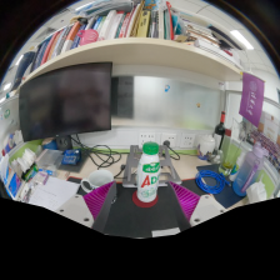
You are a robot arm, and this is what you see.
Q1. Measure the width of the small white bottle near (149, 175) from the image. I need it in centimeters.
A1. 5.9

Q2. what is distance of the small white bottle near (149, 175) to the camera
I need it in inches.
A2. 10.4

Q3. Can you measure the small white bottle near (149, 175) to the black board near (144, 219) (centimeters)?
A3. 14.9

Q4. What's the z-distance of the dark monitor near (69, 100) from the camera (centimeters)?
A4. 38.0

